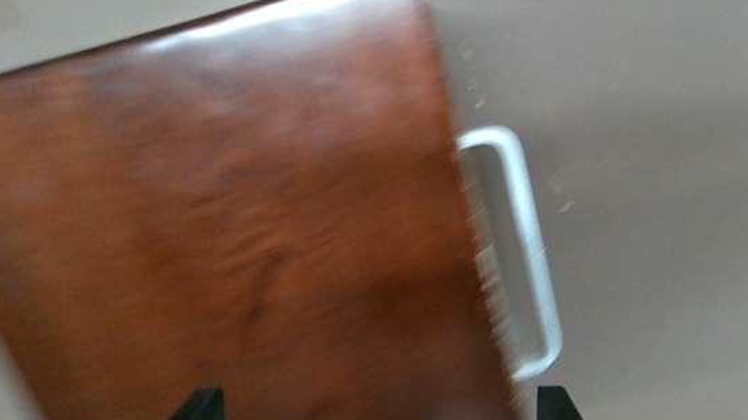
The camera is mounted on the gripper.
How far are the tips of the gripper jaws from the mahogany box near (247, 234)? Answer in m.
The fingertips are 0.128 m from the mahogany box near (247, 234).
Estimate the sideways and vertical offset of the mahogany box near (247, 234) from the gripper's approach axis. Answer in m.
In the gripper's frame, pointing the fingers straight at the mahogany box near (247, 234) calls for a shift of 0.072 m to the left and 0.036 m up.
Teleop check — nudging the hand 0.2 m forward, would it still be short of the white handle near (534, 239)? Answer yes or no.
Yes.
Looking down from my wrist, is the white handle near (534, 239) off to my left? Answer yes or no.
No.
